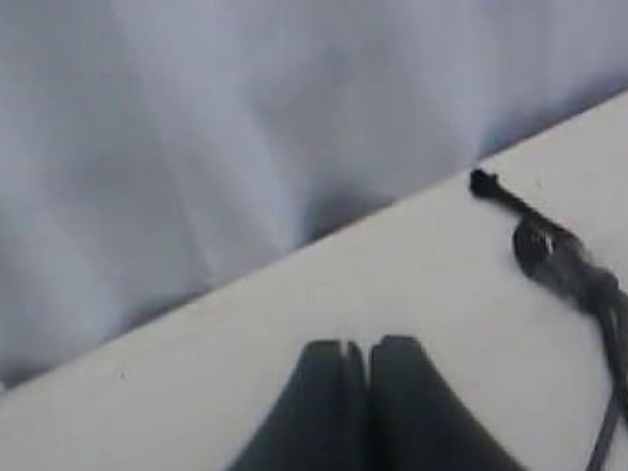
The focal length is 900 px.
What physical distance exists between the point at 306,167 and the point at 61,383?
0.620ft

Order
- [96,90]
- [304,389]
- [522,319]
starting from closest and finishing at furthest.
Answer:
1. [304,389]
2. [96,90]
3. [522,319]

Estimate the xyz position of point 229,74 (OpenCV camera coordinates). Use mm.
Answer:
(-45, -86, 478)

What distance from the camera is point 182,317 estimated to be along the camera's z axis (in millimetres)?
550

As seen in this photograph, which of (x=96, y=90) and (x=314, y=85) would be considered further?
(x=314, y=85)

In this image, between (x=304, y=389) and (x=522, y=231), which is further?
(x=522, y=231)

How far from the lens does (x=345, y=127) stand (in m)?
0.534

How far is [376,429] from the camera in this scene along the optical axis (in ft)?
0.328

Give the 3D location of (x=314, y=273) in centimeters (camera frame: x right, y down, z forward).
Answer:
(0.0, 2.4, 55.3)

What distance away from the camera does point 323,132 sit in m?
0.531

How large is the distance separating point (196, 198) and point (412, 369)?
42.3cm

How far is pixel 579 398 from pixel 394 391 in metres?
0.386

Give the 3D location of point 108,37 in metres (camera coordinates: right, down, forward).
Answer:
(-0.098, -0.095, 0.436)

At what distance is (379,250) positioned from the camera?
55.6 cm

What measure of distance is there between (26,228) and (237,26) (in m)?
0.153

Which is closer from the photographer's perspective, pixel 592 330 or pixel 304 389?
pixel 304 389

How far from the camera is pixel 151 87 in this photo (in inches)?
18.19

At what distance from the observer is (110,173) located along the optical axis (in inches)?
19.02

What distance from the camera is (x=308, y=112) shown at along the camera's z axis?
1.694ft

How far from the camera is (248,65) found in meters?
0.480

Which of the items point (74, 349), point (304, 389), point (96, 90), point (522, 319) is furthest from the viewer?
point (74, 349)

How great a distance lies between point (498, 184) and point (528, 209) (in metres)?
0.031

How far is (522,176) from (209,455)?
26.0 cm
